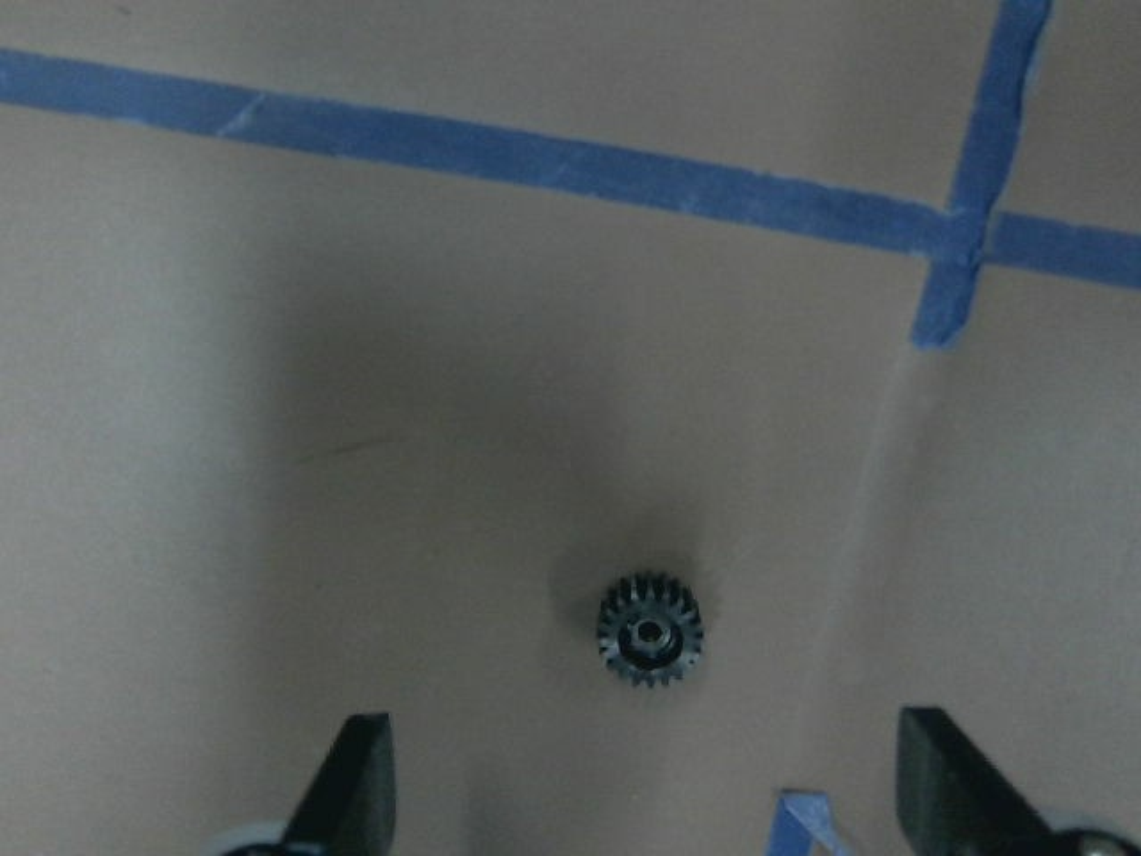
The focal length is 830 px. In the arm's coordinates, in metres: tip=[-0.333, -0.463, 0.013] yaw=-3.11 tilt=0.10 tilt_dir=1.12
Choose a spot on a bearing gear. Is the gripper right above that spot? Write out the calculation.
Bearing gear: pixel (651, 633)
Where the gripper would land: (637, 690)
Gap right in the image ≈ 0.003 m
Gap up in the image ≈ 0.012 m
Image right, in the arm's axes = (cos(yaw), sin(yaw)) = (cos(-3.11), sin(-3.11)) = (-1.000, -0.032)
Image up, in the arm's axes = (-sin(yaw), cos(yaw)) = (0.032, -1.000)
Move = gap right × image right + gap up × image up = 0.003 × (-1.000, -0.032) + 0.012 × (0.032, -1.000) = (-0.003, -0.012) m
New position = tip + move = (-0.333, -0.463) + (-0.003, -0.012) = (-0.336, -0.475) m
Length of the move = √((-0.003)² + (-0.012)²) = 0.012 m
Lined up (within 0.02 m)? 0.012 < 0.02, so yes
